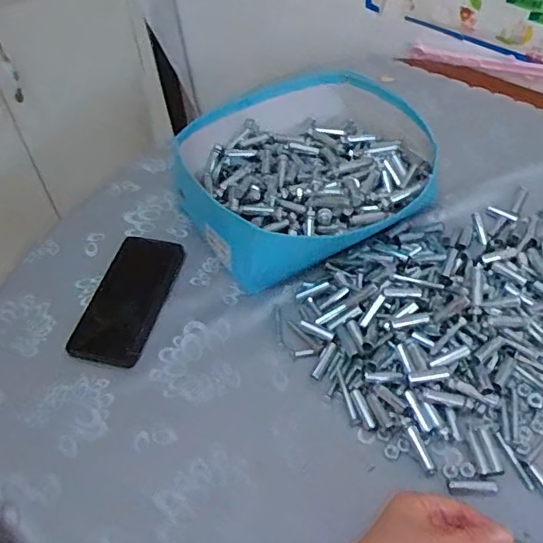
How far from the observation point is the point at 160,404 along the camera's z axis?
525mm

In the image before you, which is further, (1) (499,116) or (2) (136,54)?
(2) (136,54)

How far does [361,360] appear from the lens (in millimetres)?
527

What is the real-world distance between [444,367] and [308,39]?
946mm

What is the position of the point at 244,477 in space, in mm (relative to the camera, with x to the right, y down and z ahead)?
(-24, 181, 480)

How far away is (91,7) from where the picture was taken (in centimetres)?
119.2

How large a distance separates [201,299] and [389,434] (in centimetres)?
24.5

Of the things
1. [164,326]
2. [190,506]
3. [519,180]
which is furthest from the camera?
[519,180]

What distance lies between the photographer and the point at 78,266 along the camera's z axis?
0.636 metres

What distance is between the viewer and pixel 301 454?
0.492 metres

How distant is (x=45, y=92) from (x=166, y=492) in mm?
1033

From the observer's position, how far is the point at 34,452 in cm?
49.6

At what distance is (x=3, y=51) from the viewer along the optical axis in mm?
1104

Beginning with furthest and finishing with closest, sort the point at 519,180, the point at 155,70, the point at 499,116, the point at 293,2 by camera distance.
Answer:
the point at 155,70 > the point at 293,2 > the point at 499,116 > the point at 519,180

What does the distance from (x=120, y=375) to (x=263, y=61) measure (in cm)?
98.2

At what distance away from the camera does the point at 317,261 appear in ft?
2.021

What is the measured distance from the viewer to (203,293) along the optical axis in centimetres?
61.2

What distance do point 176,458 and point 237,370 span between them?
106mm

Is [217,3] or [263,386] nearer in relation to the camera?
[263,386]

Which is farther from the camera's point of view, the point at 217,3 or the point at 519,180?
the point at 217,3

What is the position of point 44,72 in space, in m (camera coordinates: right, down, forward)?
(-0.494, -0.433, 1.190)

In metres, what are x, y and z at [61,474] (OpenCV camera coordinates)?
(-0.186, 0.180, 0.484)

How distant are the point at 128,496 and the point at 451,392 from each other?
0.302 metres
